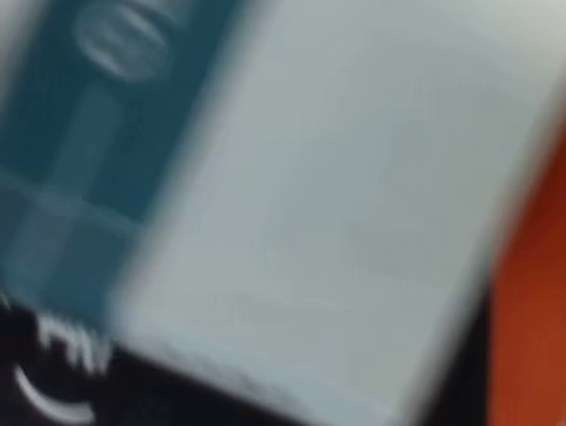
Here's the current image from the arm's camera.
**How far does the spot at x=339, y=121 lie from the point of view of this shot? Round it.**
Roughly 0.15 m from the viewpoint.

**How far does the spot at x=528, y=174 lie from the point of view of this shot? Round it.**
Roughly 0.14 m from the viewpoint.

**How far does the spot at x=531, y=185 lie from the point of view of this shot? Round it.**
Roughly 0.14 m from the viewpoint.

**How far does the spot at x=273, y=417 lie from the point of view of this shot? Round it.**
Roughly 0.16 m from the viewpoint.

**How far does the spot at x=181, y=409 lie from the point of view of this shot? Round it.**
Roughly 0.17 m from the viewpoint.

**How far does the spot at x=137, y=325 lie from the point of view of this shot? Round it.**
Roughly 0.17 m from the viewpoint.

